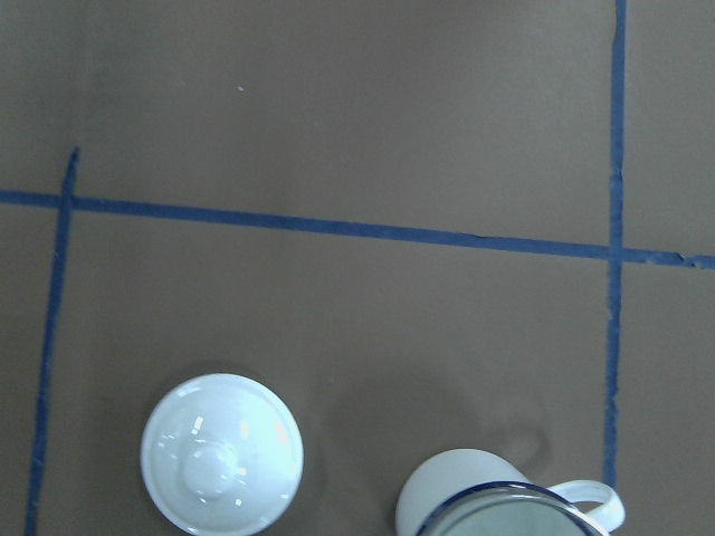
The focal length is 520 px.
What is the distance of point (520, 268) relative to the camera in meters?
0.375

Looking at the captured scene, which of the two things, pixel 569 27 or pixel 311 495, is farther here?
pixel 569 27

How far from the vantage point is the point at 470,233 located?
377 mm

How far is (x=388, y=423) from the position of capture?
0.366m

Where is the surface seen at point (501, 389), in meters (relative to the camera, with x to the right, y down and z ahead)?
(0.102, 0.084, 0.368)

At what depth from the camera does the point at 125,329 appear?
1.211ft

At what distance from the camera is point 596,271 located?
1.231 feet

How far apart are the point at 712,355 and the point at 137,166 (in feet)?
1.435

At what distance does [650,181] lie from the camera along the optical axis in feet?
1.249

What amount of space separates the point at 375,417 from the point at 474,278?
0.121 meters

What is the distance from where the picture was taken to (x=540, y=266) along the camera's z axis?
0.375 meters

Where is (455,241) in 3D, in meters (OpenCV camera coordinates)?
(0.071, -0.021, 0.376)

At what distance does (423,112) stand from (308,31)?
4.16 inches

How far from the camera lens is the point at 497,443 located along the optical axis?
0.365 metres

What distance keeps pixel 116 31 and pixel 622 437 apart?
0.474 metres

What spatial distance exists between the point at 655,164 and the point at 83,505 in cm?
47.7

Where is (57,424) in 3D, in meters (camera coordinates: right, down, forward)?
(-0.211, 0.109, 0.363)

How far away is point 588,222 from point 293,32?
260mm

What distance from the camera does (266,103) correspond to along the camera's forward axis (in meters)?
0.384
